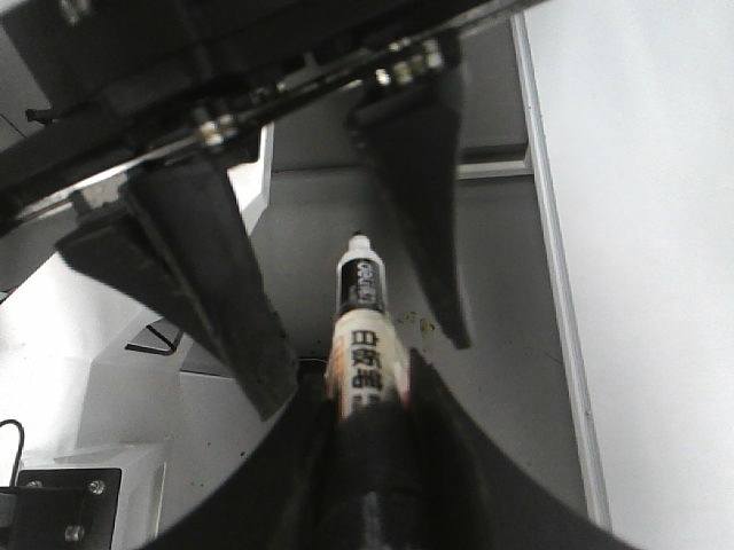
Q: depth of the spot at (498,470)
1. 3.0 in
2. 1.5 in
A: 1.
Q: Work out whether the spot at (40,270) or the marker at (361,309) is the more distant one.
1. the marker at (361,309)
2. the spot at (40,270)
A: 2.
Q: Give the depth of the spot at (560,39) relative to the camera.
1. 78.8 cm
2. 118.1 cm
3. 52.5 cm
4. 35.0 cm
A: 3.
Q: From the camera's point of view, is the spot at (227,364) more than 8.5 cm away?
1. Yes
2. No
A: 1.
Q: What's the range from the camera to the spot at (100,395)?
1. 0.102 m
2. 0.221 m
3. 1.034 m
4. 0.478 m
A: 4.
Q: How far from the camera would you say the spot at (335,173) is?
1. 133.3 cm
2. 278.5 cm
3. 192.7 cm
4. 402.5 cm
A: 1.
